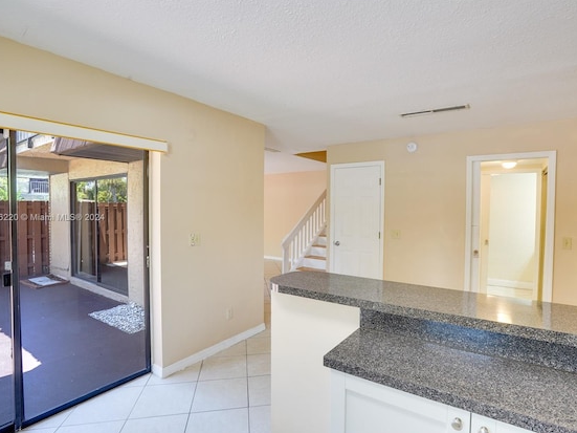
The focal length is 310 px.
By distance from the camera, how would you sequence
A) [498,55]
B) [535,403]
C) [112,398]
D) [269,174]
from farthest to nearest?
[269,174]
[112,398]
[498,55]
[535,403]

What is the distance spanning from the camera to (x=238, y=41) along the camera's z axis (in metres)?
1.79

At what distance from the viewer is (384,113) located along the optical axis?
3041 mm

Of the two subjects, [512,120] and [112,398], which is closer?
[112,398]

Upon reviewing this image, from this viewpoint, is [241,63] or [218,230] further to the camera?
[218,230]

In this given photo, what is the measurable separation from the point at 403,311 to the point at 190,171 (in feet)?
7.30

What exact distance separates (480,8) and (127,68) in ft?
7.04

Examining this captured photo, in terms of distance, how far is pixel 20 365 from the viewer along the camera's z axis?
6.80ft

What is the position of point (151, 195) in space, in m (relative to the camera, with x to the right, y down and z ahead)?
(-1.14, -0.18, 2.68)

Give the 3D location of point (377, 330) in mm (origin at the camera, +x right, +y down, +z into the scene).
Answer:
(389, 496, 1329)

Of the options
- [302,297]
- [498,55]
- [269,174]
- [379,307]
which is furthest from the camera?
[269,174]

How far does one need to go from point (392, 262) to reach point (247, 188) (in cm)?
212

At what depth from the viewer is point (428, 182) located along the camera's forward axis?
12.4 feet

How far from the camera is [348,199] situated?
4385 millimetres

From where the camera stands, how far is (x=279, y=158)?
591 centimetres

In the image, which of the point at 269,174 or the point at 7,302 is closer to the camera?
the point at 7,302

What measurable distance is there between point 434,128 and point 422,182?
682 millimetres

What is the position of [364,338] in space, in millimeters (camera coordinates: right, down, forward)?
(322, 508, 1282)

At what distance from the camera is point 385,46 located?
1.79 m

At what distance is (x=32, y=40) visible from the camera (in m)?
1.88

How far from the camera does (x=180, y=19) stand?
161cm

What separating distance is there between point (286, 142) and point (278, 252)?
14.2ft

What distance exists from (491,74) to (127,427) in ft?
11.2
